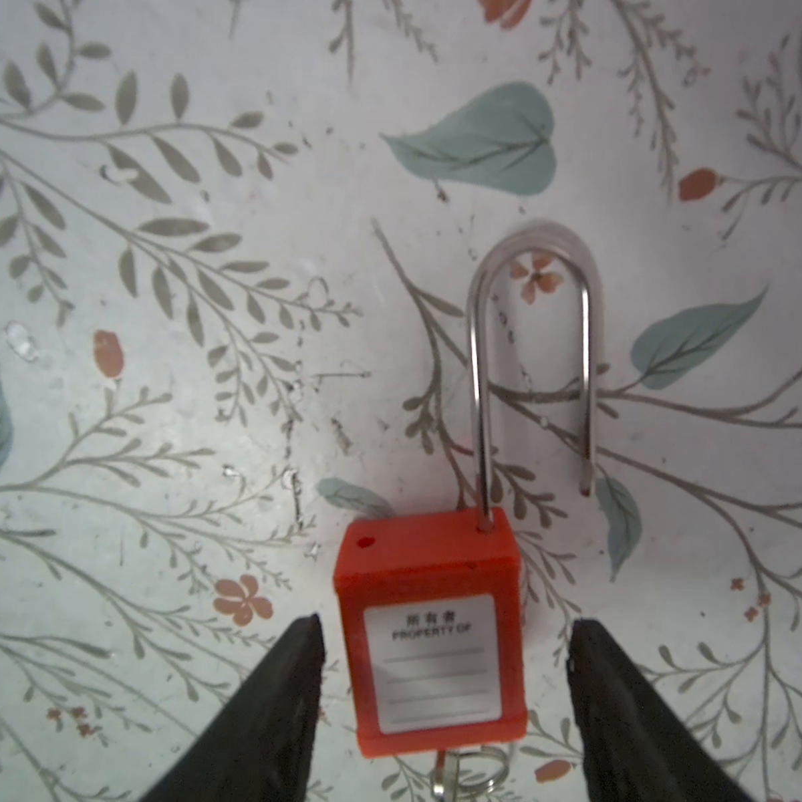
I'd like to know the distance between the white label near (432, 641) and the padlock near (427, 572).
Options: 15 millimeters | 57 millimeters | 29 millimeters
15 millimeters
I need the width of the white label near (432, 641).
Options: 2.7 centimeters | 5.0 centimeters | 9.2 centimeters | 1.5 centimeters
2.7 centimeters
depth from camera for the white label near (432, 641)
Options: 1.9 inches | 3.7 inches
3.7 inches
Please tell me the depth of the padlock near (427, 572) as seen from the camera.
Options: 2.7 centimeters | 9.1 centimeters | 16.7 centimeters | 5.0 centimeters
9.1 centimeters
